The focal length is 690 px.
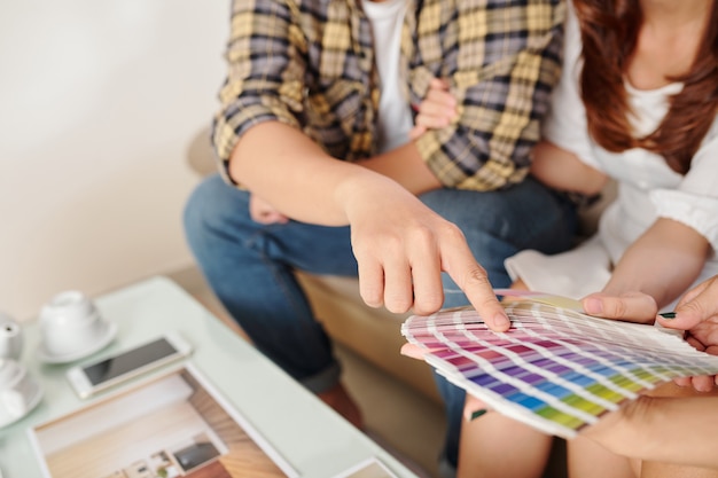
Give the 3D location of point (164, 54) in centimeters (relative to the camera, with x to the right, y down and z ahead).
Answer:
(-57, -54, 200)

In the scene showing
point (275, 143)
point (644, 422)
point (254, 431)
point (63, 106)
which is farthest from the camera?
point (63, 106)

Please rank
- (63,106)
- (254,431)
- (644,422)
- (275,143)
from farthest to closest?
(63,106)
(275,143)
(254,431)
(644,422)

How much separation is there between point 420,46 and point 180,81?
112cm

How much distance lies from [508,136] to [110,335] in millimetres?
687

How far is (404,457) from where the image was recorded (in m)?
1.22

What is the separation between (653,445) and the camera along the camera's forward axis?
1.75 ft

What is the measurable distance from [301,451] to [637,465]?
351 mm

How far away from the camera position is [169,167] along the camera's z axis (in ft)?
6.81

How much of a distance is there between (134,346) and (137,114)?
113 centimetres

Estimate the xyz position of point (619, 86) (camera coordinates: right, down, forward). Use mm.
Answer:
(374, -219, 984)

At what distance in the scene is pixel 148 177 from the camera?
2049mm

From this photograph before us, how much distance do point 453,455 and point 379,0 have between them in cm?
75

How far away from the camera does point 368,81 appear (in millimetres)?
1171

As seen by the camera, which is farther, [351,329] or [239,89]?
[351,329]

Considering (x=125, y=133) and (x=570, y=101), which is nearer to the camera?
(x=570, y=101)

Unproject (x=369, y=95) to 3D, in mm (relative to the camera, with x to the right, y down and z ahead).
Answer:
(19, -248, 1187)

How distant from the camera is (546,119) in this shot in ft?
3.73

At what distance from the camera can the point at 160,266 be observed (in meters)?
2.14

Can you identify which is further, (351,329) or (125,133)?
(125,133)

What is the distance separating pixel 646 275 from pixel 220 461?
0.55 m

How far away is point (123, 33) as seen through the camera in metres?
1.93

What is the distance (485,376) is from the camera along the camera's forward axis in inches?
19.6
